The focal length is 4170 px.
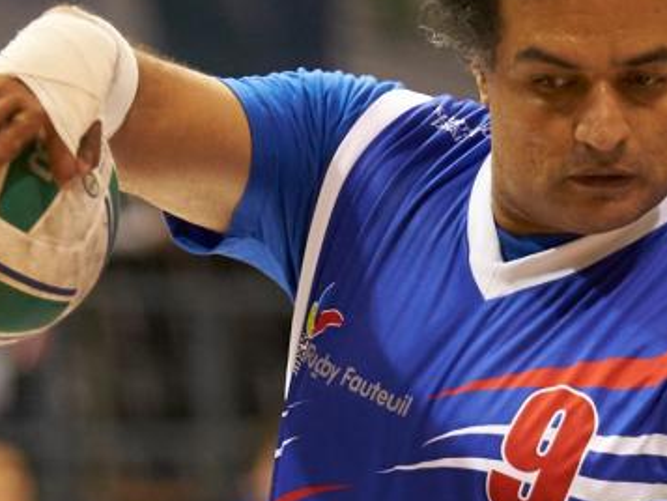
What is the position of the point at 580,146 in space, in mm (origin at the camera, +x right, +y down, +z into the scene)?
(267, -112, 4515)

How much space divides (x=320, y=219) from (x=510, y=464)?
73cm

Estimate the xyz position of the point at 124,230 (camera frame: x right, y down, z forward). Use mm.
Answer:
(-930, -87, 18584)

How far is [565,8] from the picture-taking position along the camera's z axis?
4.50 meters

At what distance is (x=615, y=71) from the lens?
448 cm

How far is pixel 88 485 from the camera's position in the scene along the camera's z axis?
15856mm

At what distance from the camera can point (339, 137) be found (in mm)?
5281

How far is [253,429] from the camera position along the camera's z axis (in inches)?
672

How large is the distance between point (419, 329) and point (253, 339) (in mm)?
13728

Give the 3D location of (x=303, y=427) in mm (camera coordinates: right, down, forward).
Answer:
(-37, 216, 5107)

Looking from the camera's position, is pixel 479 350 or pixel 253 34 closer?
pixel 479 350

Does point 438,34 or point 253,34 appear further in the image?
point 253,34

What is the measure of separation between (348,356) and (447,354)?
226mm

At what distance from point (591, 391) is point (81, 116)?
0.64 metres

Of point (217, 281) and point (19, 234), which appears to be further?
point (217, 281)

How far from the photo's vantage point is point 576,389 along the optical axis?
4.59m

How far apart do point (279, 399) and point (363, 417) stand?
1353 cm

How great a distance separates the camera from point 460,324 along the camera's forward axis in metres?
4.86

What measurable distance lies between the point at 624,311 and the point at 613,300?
4cm

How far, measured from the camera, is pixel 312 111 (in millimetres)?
5294

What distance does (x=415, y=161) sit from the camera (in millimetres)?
5231
